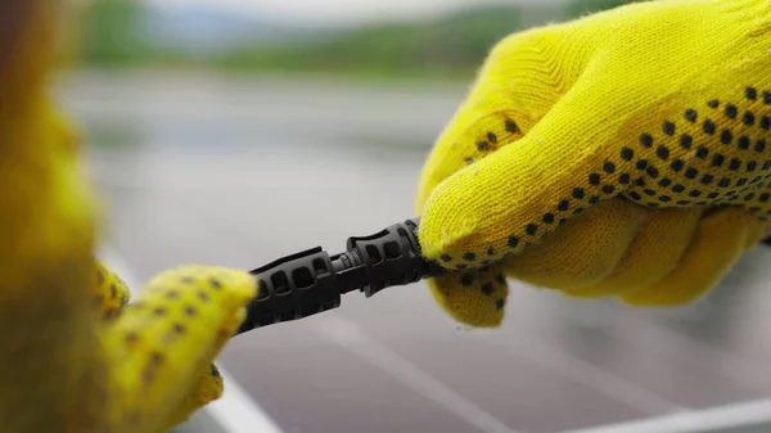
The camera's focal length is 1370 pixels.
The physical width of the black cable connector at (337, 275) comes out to 2.0 centimeters.
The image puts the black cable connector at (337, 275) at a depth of 46.4 centimeters.
